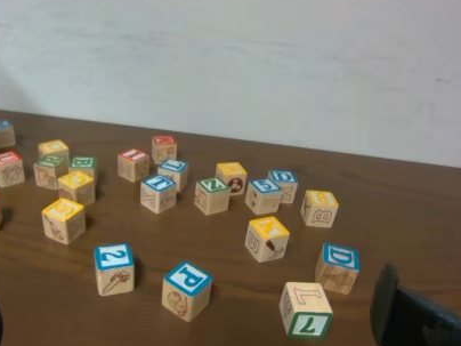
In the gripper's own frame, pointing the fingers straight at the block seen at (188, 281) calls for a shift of 3mm right and 118mm down.
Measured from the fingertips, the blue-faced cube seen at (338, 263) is 270mm away.
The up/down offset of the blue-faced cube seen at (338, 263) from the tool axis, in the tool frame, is 124mm down.
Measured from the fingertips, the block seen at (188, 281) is 202mm away.
